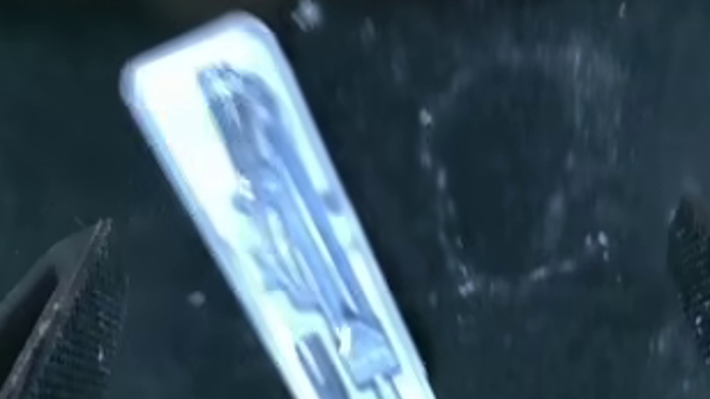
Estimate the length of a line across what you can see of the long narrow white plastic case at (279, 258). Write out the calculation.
True size ≈ 3.6 cm
Endpoints: (231, 283), (357, 220)
Size in pixels = √((357 − 231)² + (283 − 220)²) = 141 px
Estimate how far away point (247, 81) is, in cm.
17.1
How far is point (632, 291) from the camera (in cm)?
23.4
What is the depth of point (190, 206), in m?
0.181
